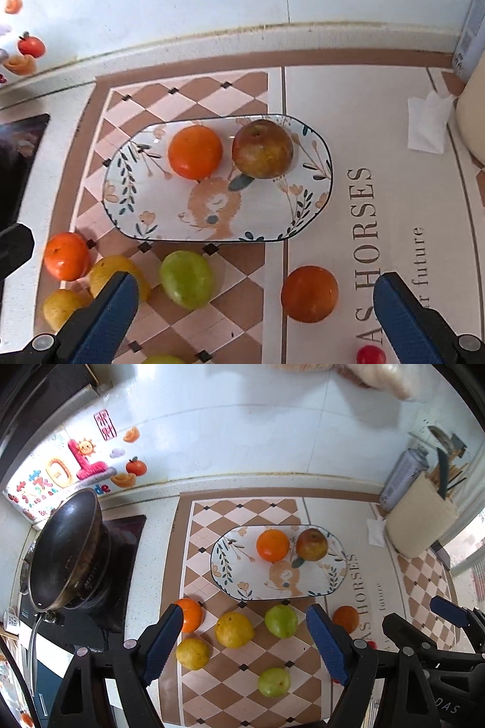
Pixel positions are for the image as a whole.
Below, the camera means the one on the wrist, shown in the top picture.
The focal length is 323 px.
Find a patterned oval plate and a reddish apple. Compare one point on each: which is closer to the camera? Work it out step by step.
Patterned oval plate: at (163, 218), depth ≈ 36.8 cm
Reddish apple: at (261, 142), depth ≈ 32.8 cm
Depths: 32.8 < 36.8
Closer: reddish apple
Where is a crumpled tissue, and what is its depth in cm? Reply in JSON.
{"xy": [426, 123], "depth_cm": 35.5}
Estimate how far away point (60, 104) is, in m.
0.51
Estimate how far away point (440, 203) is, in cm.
33.5
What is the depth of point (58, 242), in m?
0.33
